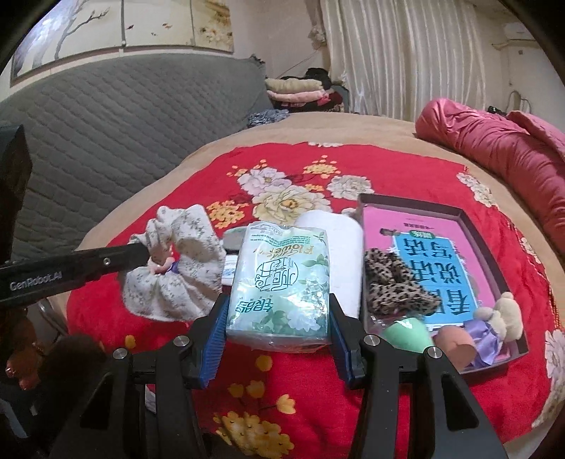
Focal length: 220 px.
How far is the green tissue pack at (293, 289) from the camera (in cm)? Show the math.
Actual size ≈ 5.2 cm
Edges: (232, 282), (329, 294)
Apparent size = sqrt((329 - 232)^2 + (294 - 282)^2) = 98 px
Depth = focal length * actual size / apparent size = 220 * 5.2 / 98 = 11.7 cm
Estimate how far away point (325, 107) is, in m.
1.674
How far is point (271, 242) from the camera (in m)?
0.132
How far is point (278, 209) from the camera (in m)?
0.423
